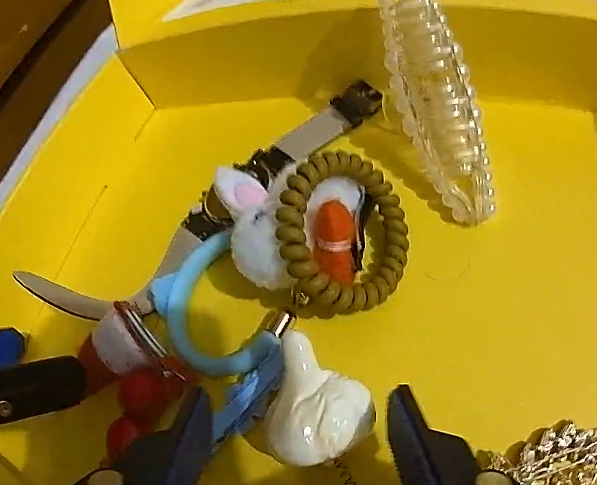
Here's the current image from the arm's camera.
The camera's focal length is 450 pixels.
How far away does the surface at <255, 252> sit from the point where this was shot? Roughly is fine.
15cm.
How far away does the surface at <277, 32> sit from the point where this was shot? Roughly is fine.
22cm.
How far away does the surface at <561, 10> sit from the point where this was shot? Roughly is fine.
15cm.
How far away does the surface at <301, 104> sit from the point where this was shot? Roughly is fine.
24cm.
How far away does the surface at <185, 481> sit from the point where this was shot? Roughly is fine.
8cm.
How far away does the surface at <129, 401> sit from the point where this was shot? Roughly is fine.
16cm.
